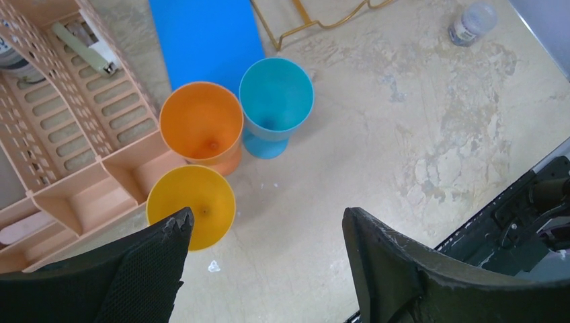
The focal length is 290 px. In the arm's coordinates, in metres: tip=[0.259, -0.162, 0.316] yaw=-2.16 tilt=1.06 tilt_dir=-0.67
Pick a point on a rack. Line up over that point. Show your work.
Rack: pixel (99, 166)
Spot straight below the gripper: (256, 224)
Offset right in the image ≈ -0.196 m
Offset up in the image ≈ 0.067 m
Image right, in the arm's axes = (cos(yaw), sin(yaw)) = (cos(-2.16), sin(-2.16)) = (-0.556, -0.831)
Image up, in the arm's axes = (-sin(yaw), cos(yaw)) = (0.831, -0.556)
Move = offset right · image right + offset up · image up = -0.196 · (-0.556, -0.831) + 0.067 · (0.831, -0.556) = (0.165, 0.126) m
New position = tip + move = (0.259, -0.162) + (0.165, 0.126) = (0.424, -0.036) m
Length of the move = √(0.165² + 0.126²) = 0.208 m
Lined up before moving (within 0.02 m)? 0.208 ≥ 0.02, so no
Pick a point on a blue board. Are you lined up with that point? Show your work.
Blue board: pixel (206, 29)
Spot straight below the gripper: (256, 224)
Offset right in the image ≈ -0.090 m
Offset up in the image ≈ 0.311 m
Image right, in the arm's axes = (cos(yaw), sin(yaw)) = (cos(-2.16), sin(-2.16)) = (-0.556, -0.831)
Image up, in the arm's axes = (-sin(yaw), cos(yaw)) = (0.831, -0.556)
Move = offset right · image right + offset up · image up = -0.090 · (-0.556, -0.831) + 0.311 · (0.831, -0.556) = (0.308, -0.098) m
New position = tip + move = (0.259, -0.162) + (0.308, -0.098) = (0.567, -0.260) m
Length of the move = √(0.308² + (-0.098)²) = 0.323 m
Lined up (within 0.02 m)? 0.323 ≥ 0.02, so no
